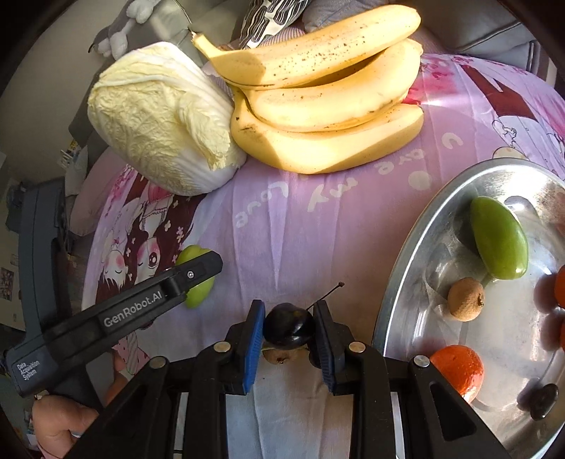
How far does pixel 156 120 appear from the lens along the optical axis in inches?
4.26

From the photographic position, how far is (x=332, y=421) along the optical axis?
11.3cm

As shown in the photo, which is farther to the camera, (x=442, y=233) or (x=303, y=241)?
(x=303, y=241)

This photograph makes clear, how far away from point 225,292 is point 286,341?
0.304 ft

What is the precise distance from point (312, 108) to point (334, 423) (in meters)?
0.219

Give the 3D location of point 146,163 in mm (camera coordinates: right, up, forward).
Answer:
(-116, 71, 141)

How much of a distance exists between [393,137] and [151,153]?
188 millimetres

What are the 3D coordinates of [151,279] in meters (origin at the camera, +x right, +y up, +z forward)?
(-0.065, -0.015, 0.089)

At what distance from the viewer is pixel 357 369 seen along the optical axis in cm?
6.9

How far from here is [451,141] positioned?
12.8 cm

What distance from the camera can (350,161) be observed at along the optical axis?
156 mm

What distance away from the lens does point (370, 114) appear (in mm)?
126

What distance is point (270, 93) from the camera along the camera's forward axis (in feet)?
0.436

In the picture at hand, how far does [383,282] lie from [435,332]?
5.0cm

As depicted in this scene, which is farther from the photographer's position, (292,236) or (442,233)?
(292,236)

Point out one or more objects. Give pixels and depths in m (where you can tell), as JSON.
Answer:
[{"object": "brown rough lychee-like fruit", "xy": [465, 299], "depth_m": 0.088}, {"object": "oval green fruit", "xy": [500, 238]}, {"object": "small dark fruit", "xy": [544, 401]}, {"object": "orange mandarin", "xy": [459, 367]}, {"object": "pale yellow napa cabbage", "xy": [159, 120], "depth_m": 0.109}, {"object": "thin stem", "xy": [325, 296]}]

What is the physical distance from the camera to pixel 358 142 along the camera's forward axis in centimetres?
14.6

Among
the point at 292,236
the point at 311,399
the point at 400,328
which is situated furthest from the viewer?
the point at 292,236
